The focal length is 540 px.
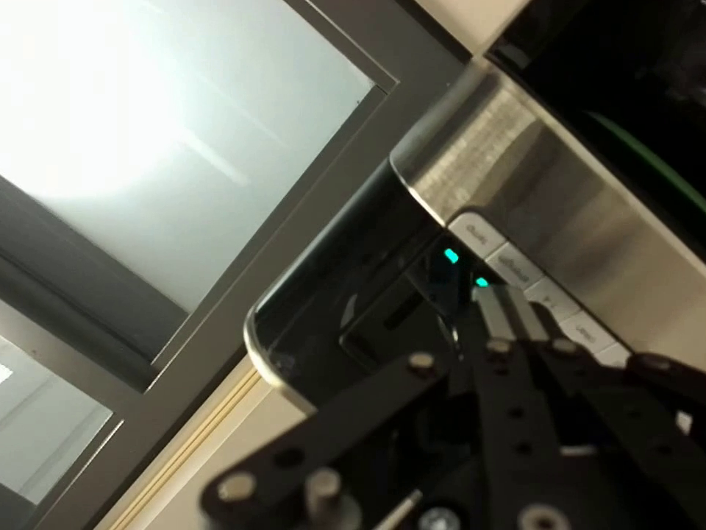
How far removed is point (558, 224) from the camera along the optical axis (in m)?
0.17

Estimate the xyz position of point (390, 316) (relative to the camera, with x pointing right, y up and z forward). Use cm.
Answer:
(1.4, -1.8, 19.0)

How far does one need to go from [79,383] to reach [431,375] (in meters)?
0.67

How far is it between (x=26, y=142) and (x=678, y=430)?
777 millimetres

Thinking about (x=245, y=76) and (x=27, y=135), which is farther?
(x=27, y=135)

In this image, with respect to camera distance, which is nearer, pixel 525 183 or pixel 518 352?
pixel 518 352

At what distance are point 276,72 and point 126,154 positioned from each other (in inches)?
8.58

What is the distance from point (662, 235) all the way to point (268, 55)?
1.686ft

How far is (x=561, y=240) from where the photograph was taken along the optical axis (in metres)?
0.17

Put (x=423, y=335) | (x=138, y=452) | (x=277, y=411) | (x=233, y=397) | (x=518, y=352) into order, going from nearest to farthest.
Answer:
(x=518, y=352)
(x=423, y=335)
(x=277, y=411)
(x=233, y=397)
(x=138, y=452)

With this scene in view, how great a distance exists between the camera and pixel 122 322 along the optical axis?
708 mm

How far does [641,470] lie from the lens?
8.1 centimetres

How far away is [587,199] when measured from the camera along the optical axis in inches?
6.40

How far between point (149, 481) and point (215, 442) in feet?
0.47

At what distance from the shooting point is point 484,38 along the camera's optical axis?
512 millimetres

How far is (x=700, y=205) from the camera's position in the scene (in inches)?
7.36

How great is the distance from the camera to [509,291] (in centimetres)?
16.3

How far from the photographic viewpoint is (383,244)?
0.614ft

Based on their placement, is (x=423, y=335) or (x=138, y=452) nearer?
(x=423, y=335)

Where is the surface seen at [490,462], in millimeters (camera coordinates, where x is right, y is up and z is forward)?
(22, -32, 84)

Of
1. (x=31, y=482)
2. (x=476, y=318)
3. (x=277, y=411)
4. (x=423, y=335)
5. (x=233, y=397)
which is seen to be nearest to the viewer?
(x=476, y=318)

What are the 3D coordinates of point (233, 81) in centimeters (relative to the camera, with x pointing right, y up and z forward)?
(-13.0, 20.2, 61.0)

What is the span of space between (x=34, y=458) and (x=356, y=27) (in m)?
1.03
